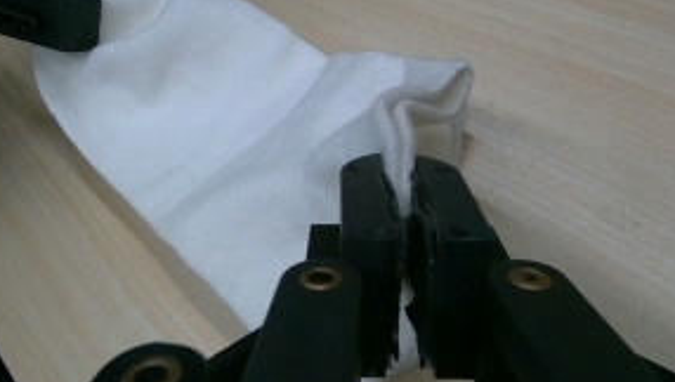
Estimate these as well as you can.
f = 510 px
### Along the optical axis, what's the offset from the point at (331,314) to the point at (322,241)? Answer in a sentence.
The additional distance from the camera to the point at (322,241), beyond the point at (331,314), is 0.023 m.

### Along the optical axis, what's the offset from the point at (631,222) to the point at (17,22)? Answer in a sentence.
The additional distance from the camera to the point at (17,22), beyond the point at (631,222), is 0.045 m.

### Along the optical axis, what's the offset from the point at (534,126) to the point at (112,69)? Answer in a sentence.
The additional distance from the camera to the point at (112,69), beyond the point at (534,126), is 0.037 m.

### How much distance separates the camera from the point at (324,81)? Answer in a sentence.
The range from the camera to the point at (324,81) is 0.163 m.

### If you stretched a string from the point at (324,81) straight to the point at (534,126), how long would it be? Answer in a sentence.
Going straight from the point at (324,81) to the point at (534,126) covers 0.066 m.

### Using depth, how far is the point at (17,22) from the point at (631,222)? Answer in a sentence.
Measured point to point, the point at (17,22) and the point at (631,222) are 0.204 m apart.

